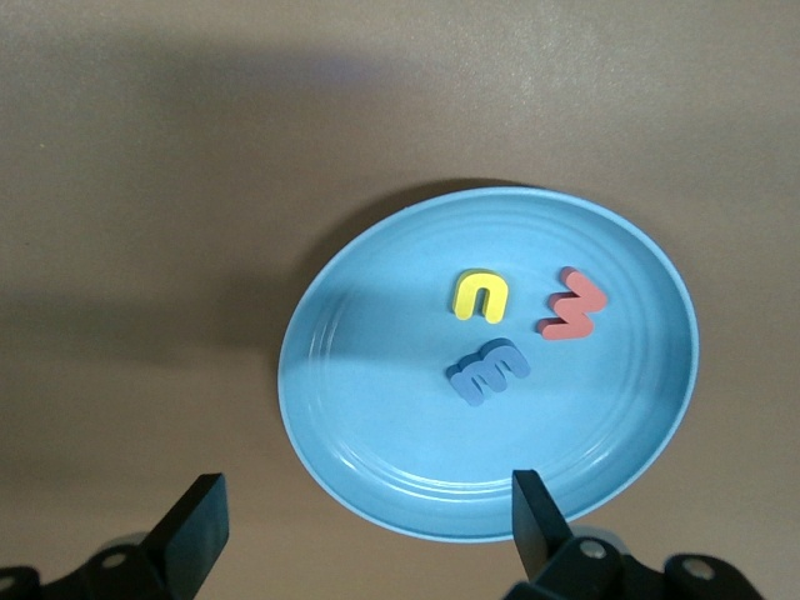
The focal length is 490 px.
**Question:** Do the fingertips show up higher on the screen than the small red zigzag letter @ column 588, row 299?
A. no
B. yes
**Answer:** A. no

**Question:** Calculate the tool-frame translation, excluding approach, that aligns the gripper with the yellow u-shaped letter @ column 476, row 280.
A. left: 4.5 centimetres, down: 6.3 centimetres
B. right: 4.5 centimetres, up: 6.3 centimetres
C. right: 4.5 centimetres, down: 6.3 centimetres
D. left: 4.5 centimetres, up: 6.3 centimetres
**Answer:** B. right: 4.5 centimetres, up: 6.3 centimetres

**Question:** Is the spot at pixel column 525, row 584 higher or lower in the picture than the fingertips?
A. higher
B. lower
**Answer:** B. lower

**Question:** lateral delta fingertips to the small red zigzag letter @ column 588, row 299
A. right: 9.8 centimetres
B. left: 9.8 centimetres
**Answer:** A. right: 9.8 centimetres

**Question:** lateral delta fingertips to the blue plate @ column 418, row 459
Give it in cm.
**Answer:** Right: 2.0 centimetres.

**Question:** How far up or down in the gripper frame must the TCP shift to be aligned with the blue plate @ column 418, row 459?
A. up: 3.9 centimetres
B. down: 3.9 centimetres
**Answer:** B. down: 3.9 centimetres

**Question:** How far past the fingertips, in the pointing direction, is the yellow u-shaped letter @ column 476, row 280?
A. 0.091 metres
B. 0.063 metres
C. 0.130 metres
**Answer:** B. 0.063 metres

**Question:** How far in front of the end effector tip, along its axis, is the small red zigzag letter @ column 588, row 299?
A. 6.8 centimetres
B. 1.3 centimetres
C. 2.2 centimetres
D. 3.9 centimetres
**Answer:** A. 6.8 centimetres

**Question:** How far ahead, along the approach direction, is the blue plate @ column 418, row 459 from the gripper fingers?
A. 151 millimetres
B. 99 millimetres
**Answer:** B. 99 millimetres

